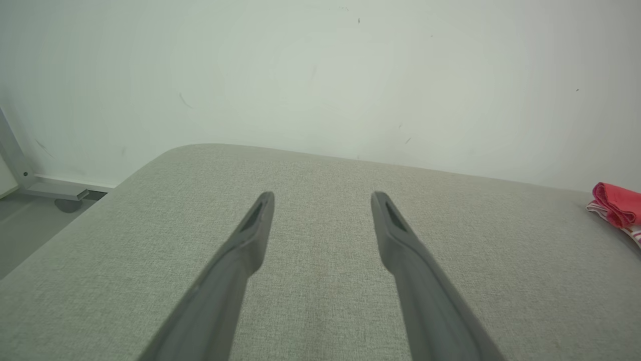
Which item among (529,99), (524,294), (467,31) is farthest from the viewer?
(529,99)

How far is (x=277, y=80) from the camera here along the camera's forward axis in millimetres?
569

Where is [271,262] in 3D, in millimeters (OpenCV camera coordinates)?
(-45, 85, 232)

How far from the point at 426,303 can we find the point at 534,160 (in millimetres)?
808

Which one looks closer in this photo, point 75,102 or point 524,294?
point 524,294

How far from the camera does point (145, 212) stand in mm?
283

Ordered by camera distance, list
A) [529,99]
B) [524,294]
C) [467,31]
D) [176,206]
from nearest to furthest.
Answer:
1. [524,294]
2. [176,206]
3. [467,31]
4. [529,99]

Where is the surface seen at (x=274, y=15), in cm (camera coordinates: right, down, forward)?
(-9.4, -33.3, 50.8)

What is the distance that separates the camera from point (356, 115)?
60.2cm

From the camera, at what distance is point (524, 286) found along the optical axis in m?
0.238

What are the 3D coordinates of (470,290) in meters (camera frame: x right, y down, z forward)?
(0.145, 0.111, 0.228)

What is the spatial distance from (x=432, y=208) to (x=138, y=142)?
733 millimetres

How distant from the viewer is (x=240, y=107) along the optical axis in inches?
23.62

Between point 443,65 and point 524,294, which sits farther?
point 443,65

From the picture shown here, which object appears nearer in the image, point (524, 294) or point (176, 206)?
point (524, 294)

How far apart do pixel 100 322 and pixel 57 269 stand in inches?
3.39

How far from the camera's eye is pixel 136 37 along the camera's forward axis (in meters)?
0.534

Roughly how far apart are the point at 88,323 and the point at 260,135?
0.504m

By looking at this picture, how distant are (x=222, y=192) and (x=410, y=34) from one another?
19.62 inches

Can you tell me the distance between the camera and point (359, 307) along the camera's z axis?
0.205 metres

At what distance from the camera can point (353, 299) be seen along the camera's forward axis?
0.689ft

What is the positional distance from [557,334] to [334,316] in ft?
0.655

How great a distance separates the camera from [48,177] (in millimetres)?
716
